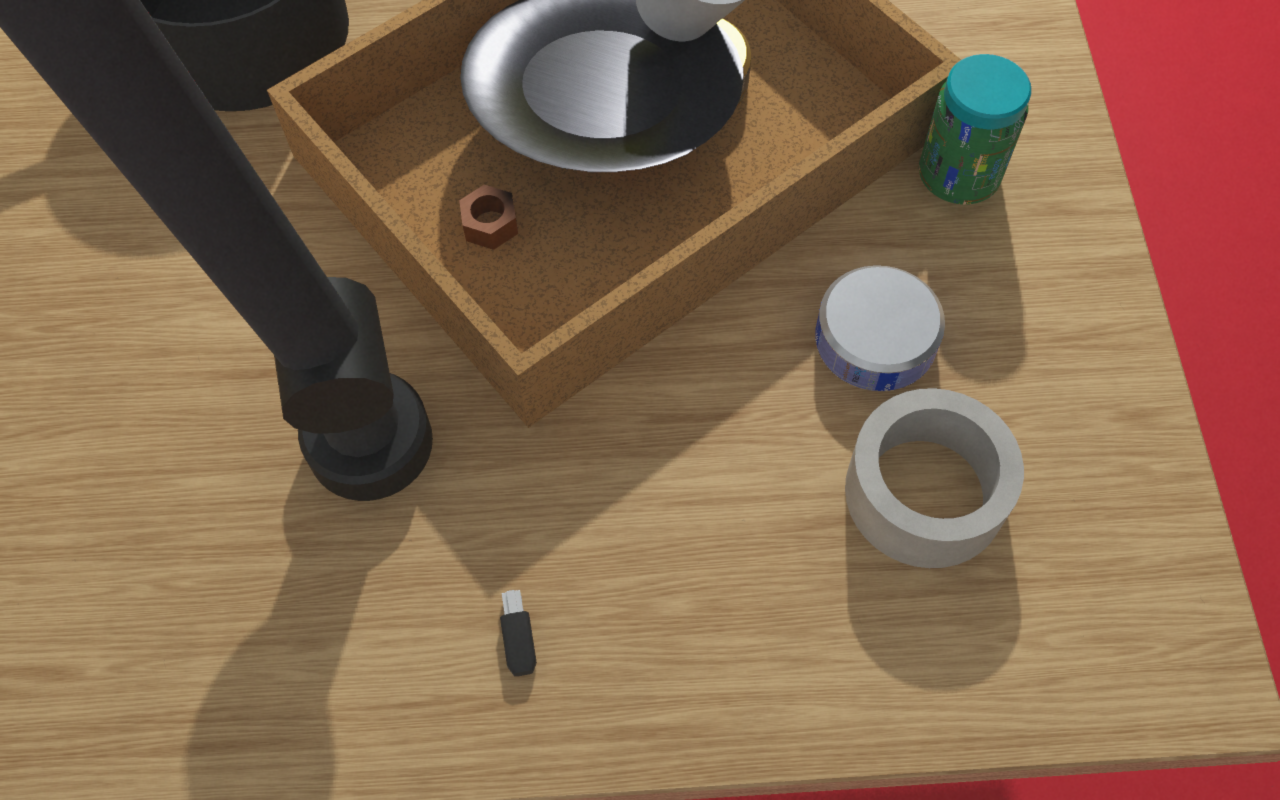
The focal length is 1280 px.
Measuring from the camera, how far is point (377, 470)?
2.688 feet

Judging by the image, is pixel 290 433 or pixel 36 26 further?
pixel 290 433

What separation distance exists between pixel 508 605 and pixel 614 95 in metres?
0.382

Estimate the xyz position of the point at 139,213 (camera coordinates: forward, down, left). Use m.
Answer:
(0.957, -0.139, 0.374)

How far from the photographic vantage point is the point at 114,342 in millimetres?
906

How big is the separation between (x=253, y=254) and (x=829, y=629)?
0.416 metres

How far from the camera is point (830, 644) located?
799 mm

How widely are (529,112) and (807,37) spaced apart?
0.825ft

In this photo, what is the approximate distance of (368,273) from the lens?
93.0 centimetres

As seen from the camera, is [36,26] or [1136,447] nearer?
[36,26]

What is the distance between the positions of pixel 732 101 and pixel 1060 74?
0.925ft

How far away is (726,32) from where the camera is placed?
0.983 meters

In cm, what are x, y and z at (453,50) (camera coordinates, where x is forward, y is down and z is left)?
(99.7, -27.2, 14.5)

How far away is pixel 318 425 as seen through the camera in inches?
29.69

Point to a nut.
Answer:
[485, 204]

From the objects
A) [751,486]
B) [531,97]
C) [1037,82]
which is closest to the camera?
[751,486]

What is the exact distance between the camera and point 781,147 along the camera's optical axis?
0.975 meters

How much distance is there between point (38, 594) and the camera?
32.29 inches
